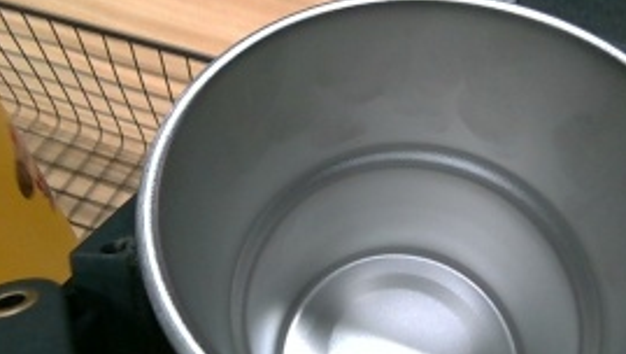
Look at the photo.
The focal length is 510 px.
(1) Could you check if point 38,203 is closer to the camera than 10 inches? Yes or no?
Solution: yes
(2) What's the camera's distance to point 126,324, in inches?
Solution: 2.9 inches
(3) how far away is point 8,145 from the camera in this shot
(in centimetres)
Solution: 16.1 centimetres
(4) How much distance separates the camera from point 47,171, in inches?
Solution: 10.4 inches
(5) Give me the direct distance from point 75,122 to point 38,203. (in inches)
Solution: 4.6 inches
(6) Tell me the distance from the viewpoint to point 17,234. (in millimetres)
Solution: 171 millimetres
